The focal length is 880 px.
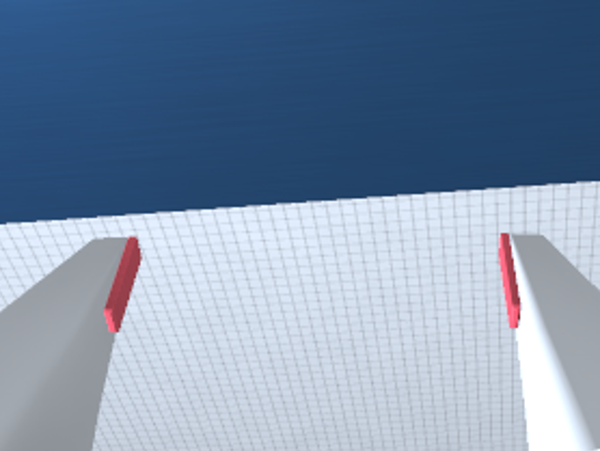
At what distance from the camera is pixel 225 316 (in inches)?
58.40

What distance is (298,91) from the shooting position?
0.367 metres

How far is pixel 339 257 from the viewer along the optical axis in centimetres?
136.8

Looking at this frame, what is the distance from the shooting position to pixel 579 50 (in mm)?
341
